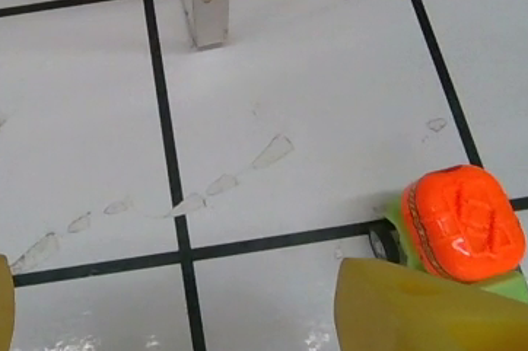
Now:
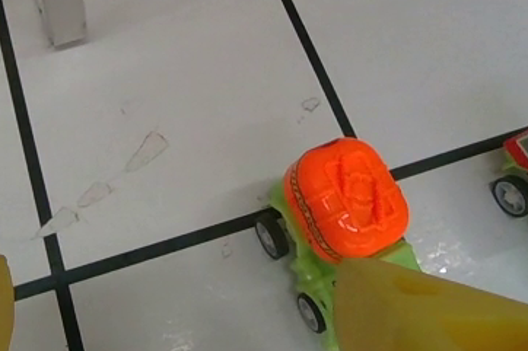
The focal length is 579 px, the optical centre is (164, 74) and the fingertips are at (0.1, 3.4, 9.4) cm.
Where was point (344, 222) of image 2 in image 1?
[458, 245]
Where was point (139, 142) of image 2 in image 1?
[266, 142]
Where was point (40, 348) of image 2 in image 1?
[165, 316]
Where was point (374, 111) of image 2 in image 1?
[504, 138]
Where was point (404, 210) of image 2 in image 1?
[521, 242]
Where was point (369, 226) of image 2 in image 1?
[483, 253]
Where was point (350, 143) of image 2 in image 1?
[472, 171]
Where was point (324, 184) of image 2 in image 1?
[441, 207]
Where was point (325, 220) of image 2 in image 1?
[439, 241]
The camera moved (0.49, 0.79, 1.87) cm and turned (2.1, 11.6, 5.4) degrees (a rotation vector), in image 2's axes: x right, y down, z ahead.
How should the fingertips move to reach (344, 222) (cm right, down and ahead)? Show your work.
In image 1: (458, 245)
Lens distortion: small
With the camera's turn undone = (458, 245) rotated by (-2.1, -11.6, -5.4) degrees = (339, 233)
Parallax in y = 233 - 222 = 11 px
Pixels from centre = 233 - 74 = 159 px
Depth = (focal length × move down - pixels from centre × move ahead) / parallax = (579 × 0.79 - 159 × 1.87) / 11 = (457.41 - 297.33) / 11 = 160.08 / 11 = 14.6 cm
Right of the camera = (x - centre x) × depth / focal length = (344 - 164) × 14.6 / 579 = 4.5 cm
Down from the camera = (y - centre y) × depth / focal length = (222 - 74) × 14.6 / 579 = 3.7 cm
From the fingertips = (right, down, depth) - fingertips = (4.5, 3.7, 14.6) - (0.1, 3.4, 9.4) = (4.4, 0.3, 5.2) cm
Between the fingers? no
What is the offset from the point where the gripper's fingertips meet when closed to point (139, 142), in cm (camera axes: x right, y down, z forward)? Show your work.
In image 1: (266, 142)
Lens distortion: small
With the camera's turn undone = (266, 142) rotated by (-2.1, -11.6, -5.4) degrees = (155, 158)
Parallax in x = 155 - 139 = 16 px
Pixels from centre = 155 - 164 = -9 px
Depth = (focal length × move right - pixels from centre × move ahead) / parallax = (579 × 0.49 - (-9) × 1.87) / 16 = (283.71 - (-16.83)) / 16 = 300.54 / 16 = 18.8 cm
Right of the camera = (x - centre x) × depth / focal length = (139 - 164) × 18.8 / 579 = -0.8 cm
Down from the camera = (y - centre y) × depth / focal length = (142 - 74) × 18.8 / 579 = 2.2 cm
From the fingertips = (right, down, depth) - fingertips = (-0.8, 2.2, 18.8) - (0.1, 3.4, 9.4) = (-0.9, -1.2, 9.4) cm
Between the fingers? no
